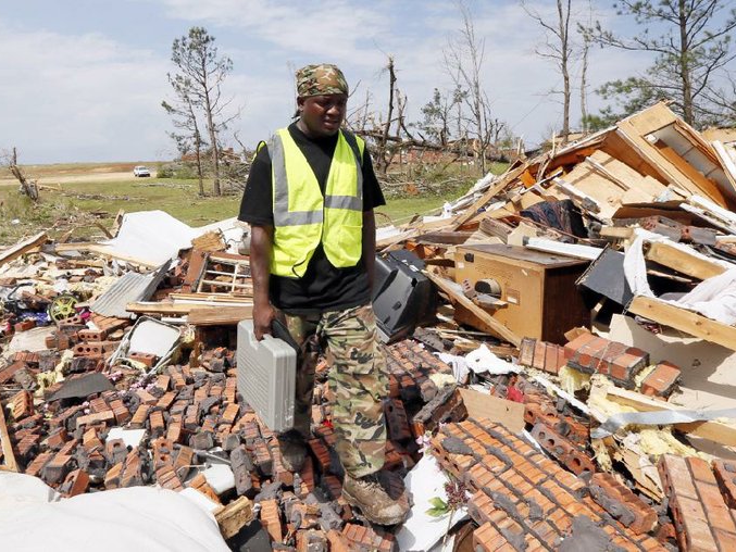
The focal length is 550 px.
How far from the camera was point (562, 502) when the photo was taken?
8.39ft

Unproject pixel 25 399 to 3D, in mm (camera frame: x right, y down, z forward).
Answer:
(-2493, 898, 4058)

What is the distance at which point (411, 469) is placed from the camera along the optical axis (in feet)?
10.3

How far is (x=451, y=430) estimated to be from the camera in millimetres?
3166

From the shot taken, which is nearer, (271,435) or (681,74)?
(271,435)

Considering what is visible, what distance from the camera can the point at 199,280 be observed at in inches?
229

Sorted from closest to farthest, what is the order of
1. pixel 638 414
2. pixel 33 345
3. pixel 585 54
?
pixel 638 414
pixel 33 345
pixel 585 54

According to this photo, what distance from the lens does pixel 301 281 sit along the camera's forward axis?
8.24 feet

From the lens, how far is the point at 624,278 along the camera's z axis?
4151 mm

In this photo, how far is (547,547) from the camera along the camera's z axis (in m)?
2.36

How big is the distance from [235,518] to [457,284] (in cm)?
309

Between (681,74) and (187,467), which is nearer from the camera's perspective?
(187,467)

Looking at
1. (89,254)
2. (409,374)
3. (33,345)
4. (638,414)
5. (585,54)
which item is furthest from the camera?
(585,54)

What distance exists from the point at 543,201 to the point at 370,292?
188 inches

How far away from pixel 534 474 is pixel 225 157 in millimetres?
23342

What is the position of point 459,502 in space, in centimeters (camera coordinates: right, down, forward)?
(45, 113, 275)

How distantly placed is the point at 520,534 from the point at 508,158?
70.9ft

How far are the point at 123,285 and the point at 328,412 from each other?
11.1 feet

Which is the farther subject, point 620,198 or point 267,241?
point 620,198

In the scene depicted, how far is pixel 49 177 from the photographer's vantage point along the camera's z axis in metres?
36.8

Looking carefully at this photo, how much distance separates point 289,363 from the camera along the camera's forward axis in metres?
2.39

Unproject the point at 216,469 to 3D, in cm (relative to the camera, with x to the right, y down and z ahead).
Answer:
(-86, 110, 315)

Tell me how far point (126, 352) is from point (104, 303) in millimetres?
1125
